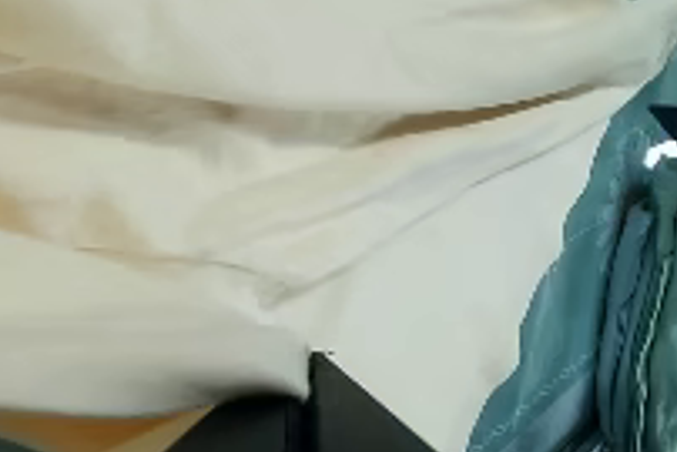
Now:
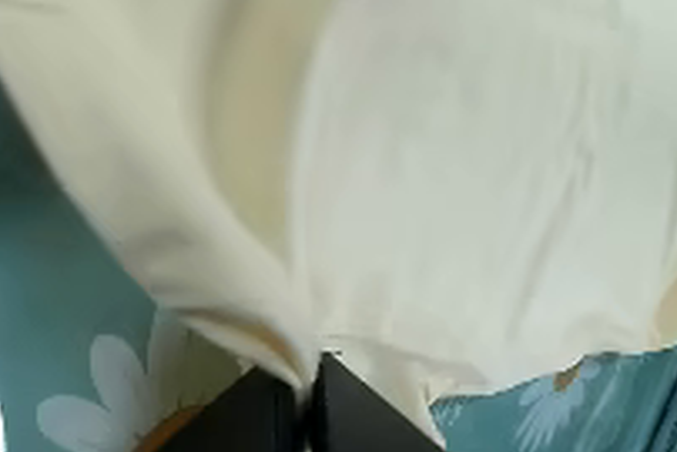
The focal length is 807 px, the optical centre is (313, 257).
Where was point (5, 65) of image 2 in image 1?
out of view
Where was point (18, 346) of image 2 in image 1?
out of view
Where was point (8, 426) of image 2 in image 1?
out of view
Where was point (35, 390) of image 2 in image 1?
out of view
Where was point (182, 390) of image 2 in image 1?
out of view
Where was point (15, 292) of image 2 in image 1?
out of view
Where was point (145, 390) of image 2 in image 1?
out of view
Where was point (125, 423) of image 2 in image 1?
out of view
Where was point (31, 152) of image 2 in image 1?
out of view
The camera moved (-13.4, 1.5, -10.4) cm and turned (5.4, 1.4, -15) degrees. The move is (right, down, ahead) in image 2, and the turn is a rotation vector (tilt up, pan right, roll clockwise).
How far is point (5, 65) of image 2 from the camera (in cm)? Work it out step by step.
In image 1: out of view, so can't triangulate
Estimated depth ≈ 16.4 cm
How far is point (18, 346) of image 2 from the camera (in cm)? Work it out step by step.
In image 1: out of view, so can't triangulate
Estimated depth ≈ 19.4 cm
